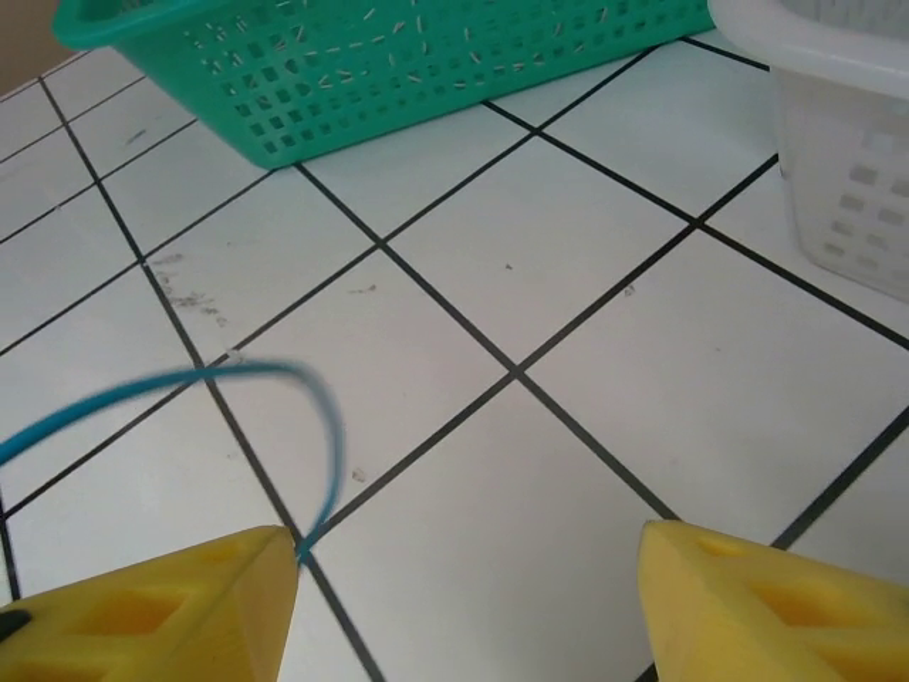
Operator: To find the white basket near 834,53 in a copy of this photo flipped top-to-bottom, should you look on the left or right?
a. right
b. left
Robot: a. right
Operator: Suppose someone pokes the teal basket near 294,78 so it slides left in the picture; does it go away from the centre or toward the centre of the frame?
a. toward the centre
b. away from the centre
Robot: b. away from the centre
